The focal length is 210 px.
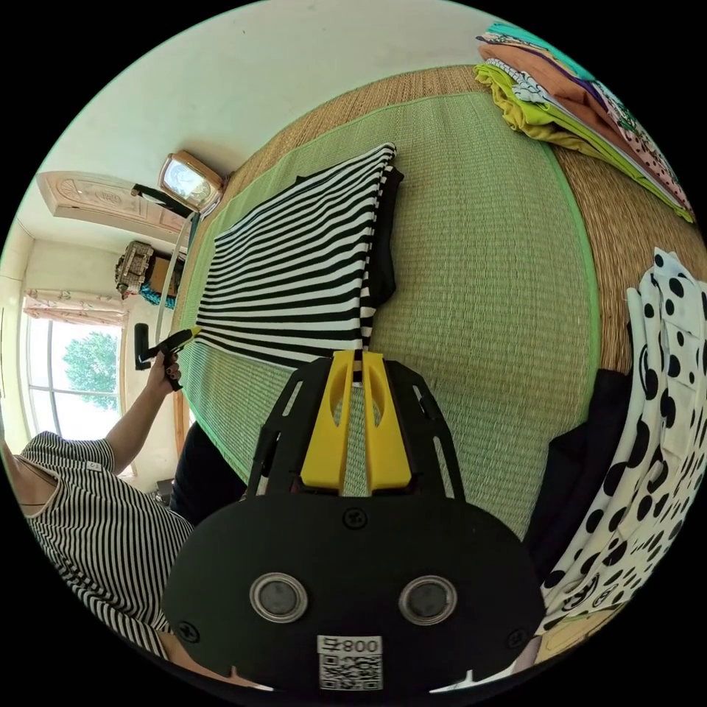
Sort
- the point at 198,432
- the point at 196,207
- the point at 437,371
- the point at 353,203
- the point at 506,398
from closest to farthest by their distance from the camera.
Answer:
the point at 506,398 → the point at 437,371 → the point at 353,203 → the point at 198,432 → the point at 196,207

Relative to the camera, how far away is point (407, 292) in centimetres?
18.2

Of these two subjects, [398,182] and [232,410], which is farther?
[232,410]

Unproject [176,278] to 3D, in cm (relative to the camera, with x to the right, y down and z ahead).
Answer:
(-198.8, -88.4, 167.0)

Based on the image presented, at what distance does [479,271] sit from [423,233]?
0.069 m

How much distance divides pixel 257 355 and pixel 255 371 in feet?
0.089

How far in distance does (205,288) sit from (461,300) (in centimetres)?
64.4

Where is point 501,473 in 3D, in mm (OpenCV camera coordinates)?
(115, 91, 121)

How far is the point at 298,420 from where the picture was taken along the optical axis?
0.077 meters

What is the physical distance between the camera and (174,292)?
1.701 meters

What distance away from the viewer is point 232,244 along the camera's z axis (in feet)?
1.369

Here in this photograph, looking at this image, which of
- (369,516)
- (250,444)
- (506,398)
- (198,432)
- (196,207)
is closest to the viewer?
(369,516)

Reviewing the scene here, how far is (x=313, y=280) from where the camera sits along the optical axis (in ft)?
0.806

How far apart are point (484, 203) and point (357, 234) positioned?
0.448 feet

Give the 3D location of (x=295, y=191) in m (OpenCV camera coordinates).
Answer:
(-0.105, -0.294, 0.288)

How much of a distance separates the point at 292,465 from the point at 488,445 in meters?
0.147

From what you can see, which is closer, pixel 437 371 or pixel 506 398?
pixel 506 398

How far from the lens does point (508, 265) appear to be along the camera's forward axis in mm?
132

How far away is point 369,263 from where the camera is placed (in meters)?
0.192

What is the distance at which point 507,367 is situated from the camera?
13.1 centimetres

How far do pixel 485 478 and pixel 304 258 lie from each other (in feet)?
1.047

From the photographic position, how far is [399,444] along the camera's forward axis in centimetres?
7.0

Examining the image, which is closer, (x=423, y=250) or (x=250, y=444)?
(x=423, y=250)
